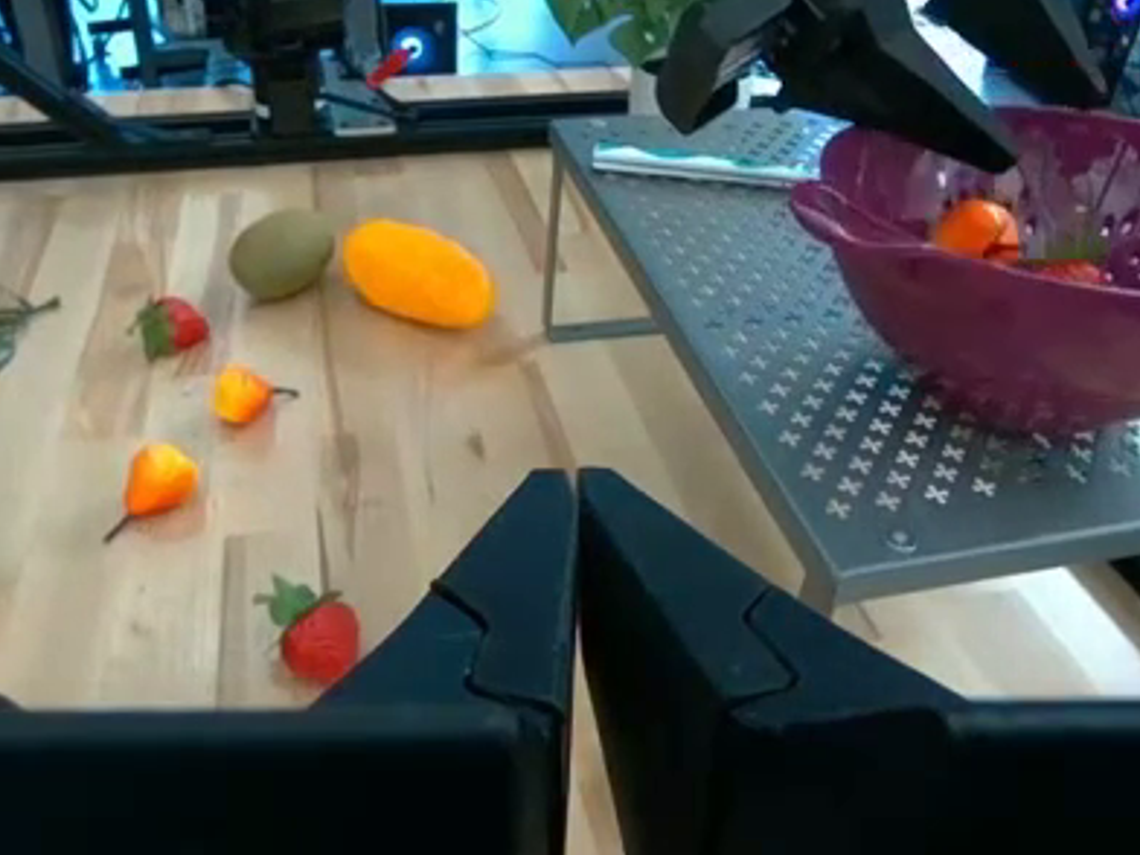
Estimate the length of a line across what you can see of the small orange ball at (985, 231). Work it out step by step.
Actual size ≈ 2.8 cm
Endpoints: (934, 231), (1019, 231)
Size in pixels = 1019 − 934 = 85 px
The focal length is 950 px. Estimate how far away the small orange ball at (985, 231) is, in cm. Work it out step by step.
Depth = focal length × actual size ÷ size in pixels = 950 × 2.8 ÷ 85 = 31.3 cm
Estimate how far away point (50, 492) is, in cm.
46.2
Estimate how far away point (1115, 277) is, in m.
0.33
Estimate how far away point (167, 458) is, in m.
0.45
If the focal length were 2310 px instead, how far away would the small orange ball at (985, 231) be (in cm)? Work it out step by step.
Depth = focal length × actual size ÷ size in pixels = 2310 × 2.8 ÷ 85 = 76.1 cm
